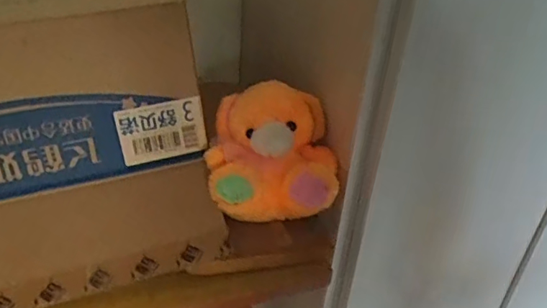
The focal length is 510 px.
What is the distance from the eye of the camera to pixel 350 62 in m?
1.00

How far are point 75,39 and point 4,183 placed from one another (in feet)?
0.63

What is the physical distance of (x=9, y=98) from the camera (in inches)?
22.08

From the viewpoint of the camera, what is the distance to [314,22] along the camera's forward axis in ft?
3.03

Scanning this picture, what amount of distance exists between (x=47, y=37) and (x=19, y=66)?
4.5cm

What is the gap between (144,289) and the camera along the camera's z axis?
551 mm

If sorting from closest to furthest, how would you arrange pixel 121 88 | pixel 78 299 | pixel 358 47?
1. pixel 78 299
2. pixel 121 88
3. pixel 358 47

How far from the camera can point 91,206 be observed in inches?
24.75

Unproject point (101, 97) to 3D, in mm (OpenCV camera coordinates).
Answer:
(-200, -66, 592)

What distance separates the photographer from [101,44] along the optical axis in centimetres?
56.5

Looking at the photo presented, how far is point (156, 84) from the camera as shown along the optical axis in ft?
1.99

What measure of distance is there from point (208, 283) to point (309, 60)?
585 millimetres

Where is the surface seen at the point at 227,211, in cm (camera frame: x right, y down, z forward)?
(-5.5, 6.9, 60.3)

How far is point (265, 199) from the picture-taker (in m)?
0.60

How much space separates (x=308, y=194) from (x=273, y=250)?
0.08 meters

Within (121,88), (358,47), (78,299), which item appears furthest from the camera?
(358,47)

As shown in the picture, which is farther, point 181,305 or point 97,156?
point 97,156

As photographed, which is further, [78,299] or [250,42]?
[250,42]

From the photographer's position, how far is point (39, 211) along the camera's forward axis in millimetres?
613

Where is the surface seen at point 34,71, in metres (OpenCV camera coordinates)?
(-0.263, -0.091, 0.560)

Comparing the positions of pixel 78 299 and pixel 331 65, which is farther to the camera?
pixel 331 65

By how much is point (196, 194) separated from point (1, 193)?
22.8 centimetres

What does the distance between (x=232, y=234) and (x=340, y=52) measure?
51.7cm
